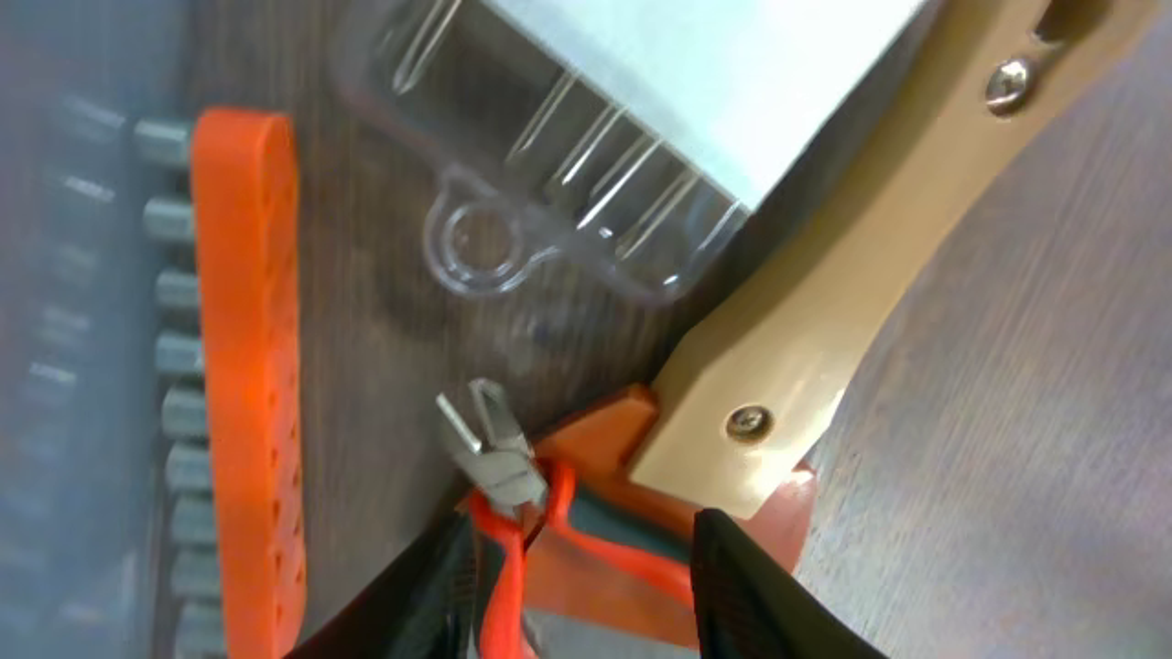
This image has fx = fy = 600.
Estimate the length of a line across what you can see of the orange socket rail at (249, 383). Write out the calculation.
Physical span ≈ 1.7 cm
Edge pixels: (206, 384), (297, 382)
Span in the image = √((297 − 206)² + (384 − 382)²) = 91 px
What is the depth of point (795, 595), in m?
0.07
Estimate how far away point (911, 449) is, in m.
0.17
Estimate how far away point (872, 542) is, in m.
0.18
